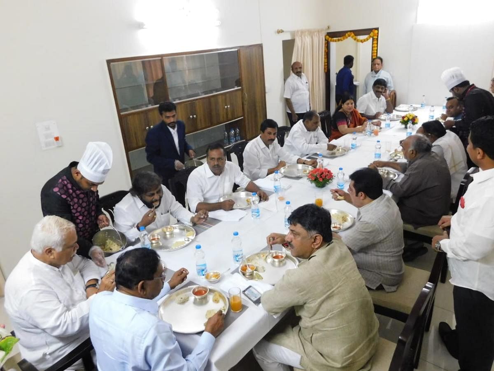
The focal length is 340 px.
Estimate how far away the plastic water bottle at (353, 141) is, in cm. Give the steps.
Endpoints: (354, 132), (354, 149)
Real size ≈ 22.6 cm
Size in the image = 149 − 132 = 17 px
Depth = focal length × real size ÷ size in the image = 340 × 22.6 ÷ 17 = 452.0 cm
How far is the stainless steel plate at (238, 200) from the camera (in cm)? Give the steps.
Endpoints: (218, 200), (251, 201)
Real size ≈ 30.8 cm
Size in the image = √((251 − 218)² + (201 − 200)²) = 33 px
Depth = focal length × real size ÷ size in the image = 340 × 30.8 ÷ 33 = 317.3 cm
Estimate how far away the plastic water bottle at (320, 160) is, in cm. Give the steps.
Endpoints: (320, 152), (320, 168)
Real size ≈ 17.6 cm
Size in the image = 168 − 152 = 16 px
Depth = focal length × real size ÷ size in the image = 340 × 17.6 ÷ 16 = 374.0 cm
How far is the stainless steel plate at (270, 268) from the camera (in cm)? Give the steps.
Endpoints: (246, 256), (292, 268)
Real size ≈ 30.7 cm
Size in the image = √((292 − 246)² + (268 − 256)²) = 48 px
Depth = focal length × real size ÷ size in the image = 340 × 30.7 ÷ 48 = 217.5 cm
